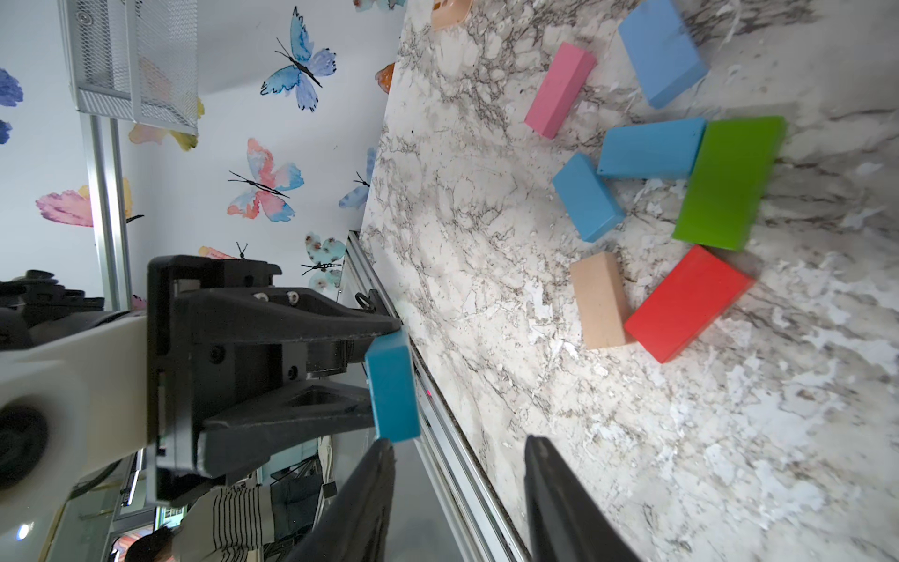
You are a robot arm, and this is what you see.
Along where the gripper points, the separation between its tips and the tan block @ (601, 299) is 124 millimeters.
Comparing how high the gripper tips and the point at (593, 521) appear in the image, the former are higher.
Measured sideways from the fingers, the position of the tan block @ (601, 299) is 100 millimeters right.
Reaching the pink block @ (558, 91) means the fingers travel 82 millimeters right, 101 millimeters up and 223 millimeters forward.
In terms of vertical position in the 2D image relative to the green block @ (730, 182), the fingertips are further down.
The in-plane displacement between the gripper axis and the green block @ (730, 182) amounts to 140 millimeters right and 57 millimeters up.
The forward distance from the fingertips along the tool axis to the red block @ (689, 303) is 87 millimeters.
